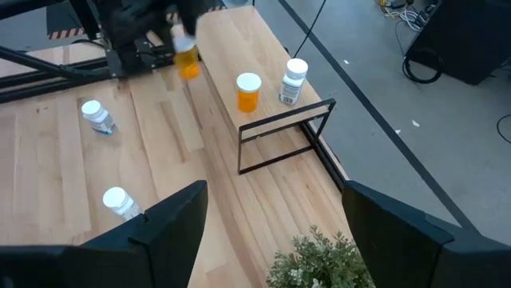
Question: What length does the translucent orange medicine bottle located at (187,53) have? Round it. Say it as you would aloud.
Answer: Three inches.

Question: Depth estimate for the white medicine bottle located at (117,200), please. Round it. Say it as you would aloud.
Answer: Nineteen inches.

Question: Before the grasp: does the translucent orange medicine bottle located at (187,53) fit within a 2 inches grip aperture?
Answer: Yes.

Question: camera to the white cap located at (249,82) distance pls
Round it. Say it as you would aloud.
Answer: Nineteen inches.

